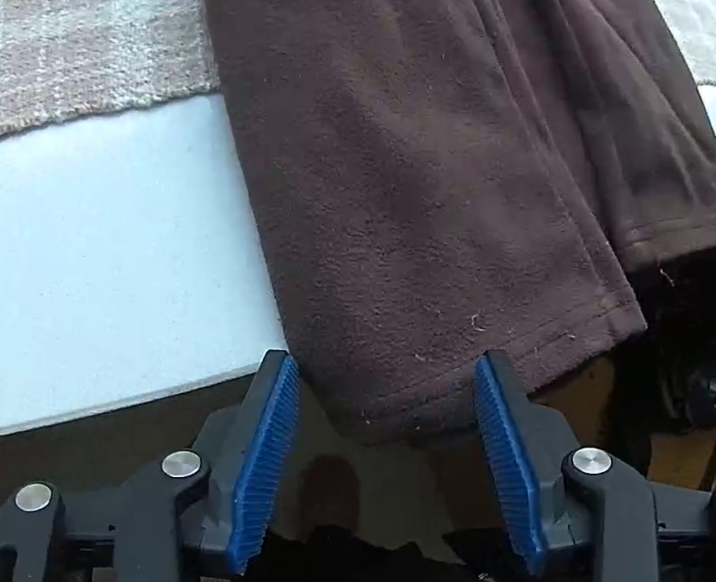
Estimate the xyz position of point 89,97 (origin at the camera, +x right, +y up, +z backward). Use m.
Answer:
(-0.076, 0.051, -0.123)

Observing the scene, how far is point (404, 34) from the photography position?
11.6 centimetres

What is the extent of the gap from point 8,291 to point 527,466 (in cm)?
12.2

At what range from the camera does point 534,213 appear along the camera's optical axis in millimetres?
120

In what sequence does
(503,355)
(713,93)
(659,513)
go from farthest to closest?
(713,93)
(503,355)
(659,513)

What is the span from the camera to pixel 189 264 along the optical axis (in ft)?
0.42

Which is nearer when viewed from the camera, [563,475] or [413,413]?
[563,475]

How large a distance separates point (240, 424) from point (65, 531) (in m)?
0.04

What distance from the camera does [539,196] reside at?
0.12 metres

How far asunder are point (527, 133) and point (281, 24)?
68 millimetres

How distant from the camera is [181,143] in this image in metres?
0.13

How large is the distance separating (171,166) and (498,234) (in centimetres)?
8.7

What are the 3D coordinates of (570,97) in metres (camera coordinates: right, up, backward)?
(0.071, 0.063, -0.152)

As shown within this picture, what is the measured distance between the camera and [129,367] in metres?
0.12

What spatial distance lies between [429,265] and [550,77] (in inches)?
3.50

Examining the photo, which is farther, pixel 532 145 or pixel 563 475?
pixel 532 145

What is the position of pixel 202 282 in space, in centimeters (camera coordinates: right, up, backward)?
(-4.0, 0.2, -12.8)

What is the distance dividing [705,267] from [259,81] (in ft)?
2.97

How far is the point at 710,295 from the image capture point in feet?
2.43

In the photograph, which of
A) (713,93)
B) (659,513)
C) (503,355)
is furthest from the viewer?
(713,93)

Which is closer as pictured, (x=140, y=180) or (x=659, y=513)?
(x=659, y=513)

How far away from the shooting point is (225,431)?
0.274 feet

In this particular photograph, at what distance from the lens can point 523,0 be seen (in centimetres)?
15.3
